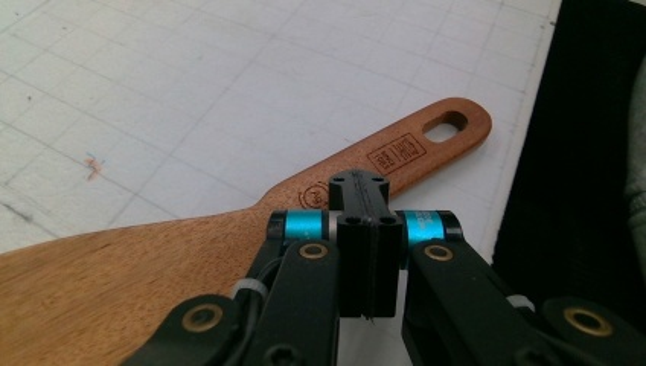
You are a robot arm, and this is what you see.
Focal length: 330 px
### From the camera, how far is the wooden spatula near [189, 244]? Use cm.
~10.2 centimetres

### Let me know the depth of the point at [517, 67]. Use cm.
~15.3 centimetres

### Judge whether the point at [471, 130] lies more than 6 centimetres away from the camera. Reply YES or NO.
YES

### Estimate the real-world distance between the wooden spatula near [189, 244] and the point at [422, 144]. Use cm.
~8.9 centimetres

